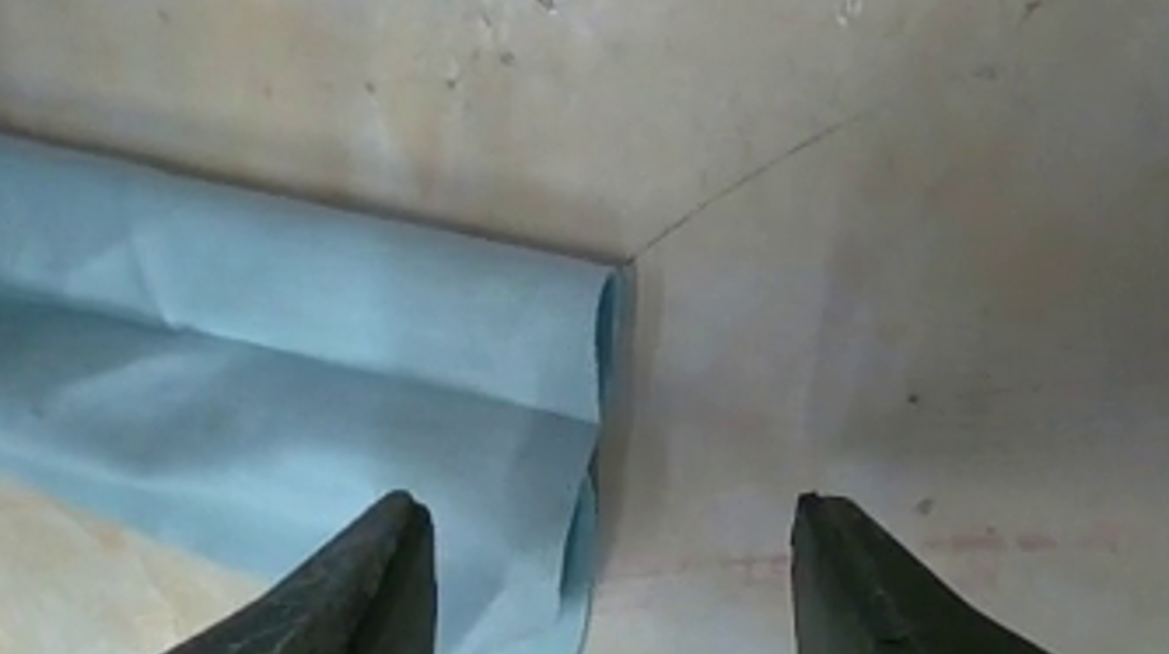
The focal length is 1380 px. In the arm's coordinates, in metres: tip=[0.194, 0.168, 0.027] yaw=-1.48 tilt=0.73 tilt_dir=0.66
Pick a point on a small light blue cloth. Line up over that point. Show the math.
Small light blue cloth: pixel (215, 365)
Going straight down, the gripper lands at: (691, 460)
Offset right in the image ≈ -0.068 m
Offset up in the image ≈ 0.003 m
Image right, in the arm's axes = (cos(yaw), sin(yaw)) = (cos(-1.48), sin(-1.48)) = (0.091, -0.996)
Image up, in the arm's axes = (-sin(yaw), cos(yaw)) = (0.996, 0.091)
Move = offset right × image right + offset up × image up = -0.068 × (0.091, -0.996) + 0.003 × (0.996, 0.091) = (-0.003, 0.068) m
New position = tip + move = (0.194, 0.168) + (-0.003, 0.068) = (0.191, 0.236) m
Length of the move = √((-0.003)² + 0.068²) = 0.068 m
Lined up already (within 0.02 m)? 0.068 ≥ 0.02, so no
